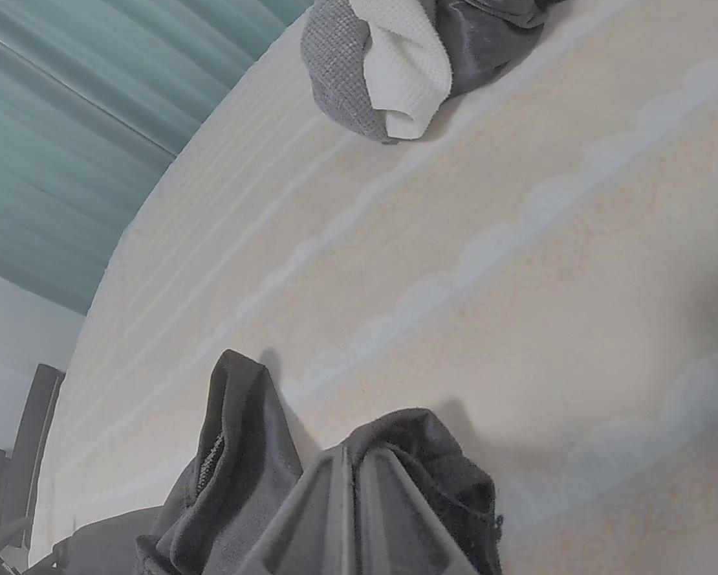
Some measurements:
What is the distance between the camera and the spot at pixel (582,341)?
about 0.086 meters
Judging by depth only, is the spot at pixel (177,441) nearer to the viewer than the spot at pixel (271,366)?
nope
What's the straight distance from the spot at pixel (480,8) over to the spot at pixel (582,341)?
about 0.156 meters
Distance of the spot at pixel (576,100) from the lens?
about 0.117 meters
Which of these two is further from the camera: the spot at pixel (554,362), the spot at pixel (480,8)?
the spot at pixel (480,8)
